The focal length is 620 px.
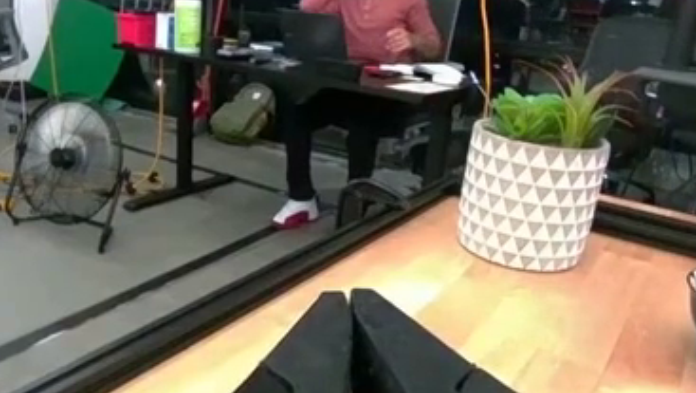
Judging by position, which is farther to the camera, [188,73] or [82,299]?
[188,73]

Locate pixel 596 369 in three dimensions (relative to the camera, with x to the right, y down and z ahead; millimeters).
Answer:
(182, 128, 466)

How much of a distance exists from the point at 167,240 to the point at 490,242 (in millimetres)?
2112

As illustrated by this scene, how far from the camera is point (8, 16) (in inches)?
129.90

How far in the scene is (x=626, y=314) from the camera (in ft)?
1.830

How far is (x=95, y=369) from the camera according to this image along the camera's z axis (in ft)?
1.178

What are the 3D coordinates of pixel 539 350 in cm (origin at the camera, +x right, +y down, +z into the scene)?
(14.6, 11.8, 48.2)

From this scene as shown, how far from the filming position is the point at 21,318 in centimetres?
185.2

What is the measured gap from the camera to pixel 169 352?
0.406 m

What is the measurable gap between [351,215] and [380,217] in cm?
5.4

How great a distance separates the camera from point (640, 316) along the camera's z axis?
557 mm

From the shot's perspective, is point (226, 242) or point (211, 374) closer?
point (211, 374)

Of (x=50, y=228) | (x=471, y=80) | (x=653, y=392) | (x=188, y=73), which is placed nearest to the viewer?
(x=653, y=392)

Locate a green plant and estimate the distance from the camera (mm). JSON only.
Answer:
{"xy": [537, 188], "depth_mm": 596}

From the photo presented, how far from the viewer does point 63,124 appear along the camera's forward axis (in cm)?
242.0

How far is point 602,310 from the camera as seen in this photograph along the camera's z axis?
0.560 m

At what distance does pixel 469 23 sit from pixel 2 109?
2841mm

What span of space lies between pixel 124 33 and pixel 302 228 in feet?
3.686
